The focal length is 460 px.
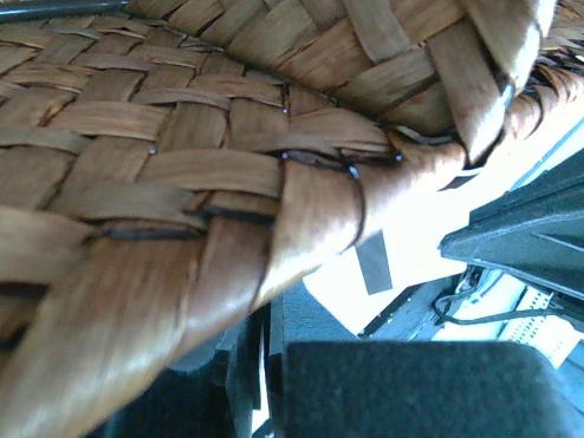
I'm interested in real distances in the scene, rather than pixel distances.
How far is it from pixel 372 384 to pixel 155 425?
0.103 ft

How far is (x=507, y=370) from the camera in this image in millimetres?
33

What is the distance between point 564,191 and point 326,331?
0.470 feet

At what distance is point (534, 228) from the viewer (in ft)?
0.616

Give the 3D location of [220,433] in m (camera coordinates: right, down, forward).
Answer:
(-0.012, 0.037, 0.080)

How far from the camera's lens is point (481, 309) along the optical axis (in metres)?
0.558

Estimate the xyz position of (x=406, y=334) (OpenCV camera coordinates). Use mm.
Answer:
(98, 100, 404)

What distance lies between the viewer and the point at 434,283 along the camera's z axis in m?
0.391

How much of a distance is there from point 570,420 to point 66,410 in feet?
0.114

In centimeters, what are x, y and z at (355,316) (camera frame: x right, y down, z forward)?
(3.9, 6.0, 28.7)

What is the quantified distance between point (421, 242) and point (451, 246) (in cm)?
1.2

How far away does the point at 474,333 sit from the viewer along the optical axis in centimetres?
57.5

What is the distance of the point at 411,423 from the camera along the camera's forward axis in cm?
3.1

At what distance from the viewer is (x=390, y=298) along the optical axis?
1.049 ft

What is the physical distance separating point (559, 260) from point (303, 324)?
16.3 cm

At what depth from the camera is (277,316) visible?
90mm

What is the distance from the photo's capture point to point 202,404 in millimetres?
64

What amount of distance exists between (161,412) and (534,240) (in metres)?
0.185
